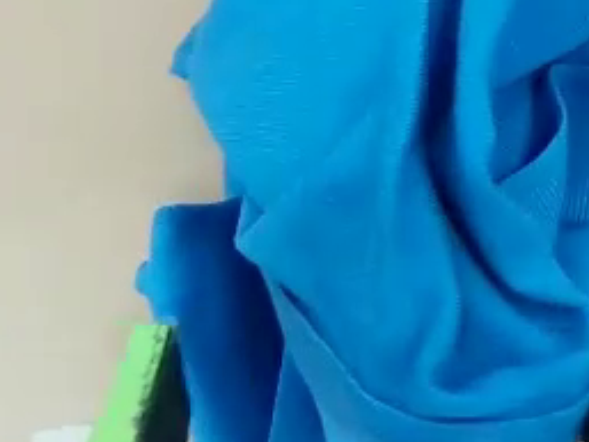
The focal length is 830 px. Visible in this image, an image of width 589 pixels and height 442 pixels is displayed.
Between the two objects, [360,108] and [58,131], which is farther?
[58,131]

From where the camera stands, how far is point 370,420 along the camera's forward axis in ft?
0.46

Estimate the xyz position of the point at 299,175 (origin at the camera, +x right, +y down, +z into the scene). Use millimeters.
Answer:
(1, -8, 143)

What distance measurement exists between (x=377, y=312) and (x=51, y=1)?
237 millimetres

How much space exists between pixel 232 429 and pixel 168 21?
0.17 meters

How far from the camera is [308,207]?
140 mm

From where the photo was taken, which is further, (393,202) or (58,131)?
(58,131)

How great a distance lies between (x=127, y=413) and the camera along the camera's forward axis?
0.12 metres

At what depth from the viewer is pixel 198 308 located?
0.20 meters

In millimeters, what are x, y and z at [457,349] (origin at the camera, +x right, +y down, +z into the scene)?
(26, 21, 132)

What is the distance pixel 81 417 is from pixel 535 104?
0.800 ft

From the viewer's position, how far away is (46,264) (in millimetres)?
330

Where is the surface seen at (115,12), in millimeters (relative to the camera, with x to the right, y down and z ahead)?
(-72, -80, 314)

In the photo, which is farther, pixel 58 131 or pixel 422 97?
pixel 58 131

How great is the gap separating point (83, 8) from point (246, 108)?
0.624 ft

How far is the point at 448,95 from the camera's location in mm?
135

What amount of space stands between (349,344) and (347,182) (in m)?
0.03

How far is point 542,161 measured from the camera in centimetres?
16.7

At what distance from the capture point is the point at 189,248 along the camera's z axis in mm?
205

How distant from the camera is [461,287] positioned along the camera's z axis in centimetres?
13.3

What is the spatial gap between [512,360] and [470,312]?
0.01 metres
